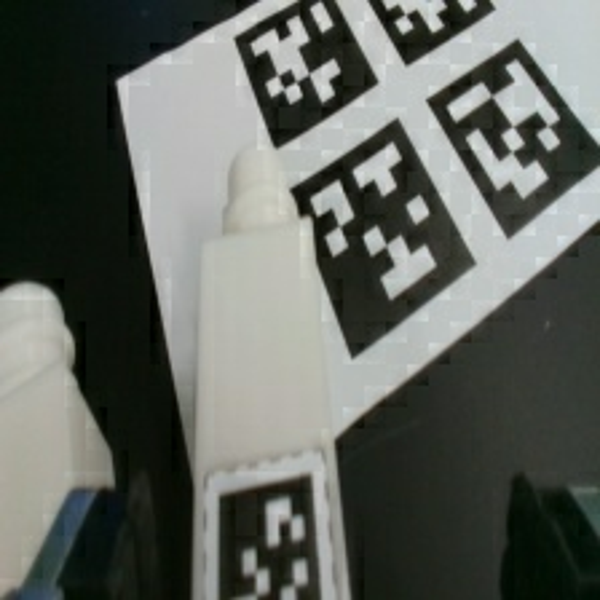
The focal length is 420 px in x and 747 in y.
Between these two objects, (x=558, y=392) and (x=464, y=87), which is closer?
(x=558, y=392)

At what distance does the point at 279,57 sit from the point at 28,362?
0.120 metres

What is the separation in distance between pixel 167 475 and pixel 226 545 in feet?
0.148

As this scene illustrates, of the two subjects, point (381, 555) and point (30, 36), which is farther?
point (30, 36)

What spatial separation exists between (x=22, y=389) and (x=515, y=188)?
15.5cm

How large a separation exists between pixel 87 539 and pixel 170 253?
0.088m

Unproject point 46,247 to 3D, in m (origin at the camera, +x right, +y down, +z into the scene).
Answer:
(-0.094, -0.010, 0.155)

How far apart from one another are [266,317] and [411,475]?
0.161ft

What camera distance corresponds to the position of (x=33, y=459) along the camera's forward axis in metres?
0.093

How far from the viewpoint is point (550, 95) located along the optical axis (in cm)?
16.9

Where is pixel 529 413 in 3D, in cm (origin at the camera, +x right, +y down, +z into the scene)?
(6.5, 1.9, 12.3)

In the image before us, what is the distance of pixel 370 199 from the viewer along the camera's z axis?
0.154 m

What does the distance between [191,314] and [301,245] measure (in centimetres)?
5.0

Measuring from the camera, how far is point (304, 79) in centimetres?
18.0

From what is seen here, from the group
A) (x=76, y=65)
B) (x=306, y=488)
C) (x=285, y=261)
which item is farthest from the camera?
(x=76, y=65)

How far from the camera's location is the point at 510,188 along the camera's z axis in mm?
153

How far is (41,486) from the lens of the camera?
0.298ft

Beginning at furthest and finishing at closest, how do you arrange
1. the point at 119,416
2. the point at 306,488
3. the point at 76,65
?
the point at 76,65 → the point at 119,416 → the point at 306,488

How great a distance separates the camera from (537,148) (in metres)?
0.159

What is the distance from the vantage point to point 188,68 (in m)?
0.187

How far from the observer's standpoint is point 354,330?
135mm

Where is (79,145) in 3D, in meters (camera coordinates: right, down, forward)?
(-0.092, -0.034, 0.174)

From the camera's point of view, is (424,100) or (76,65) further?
(76,65)
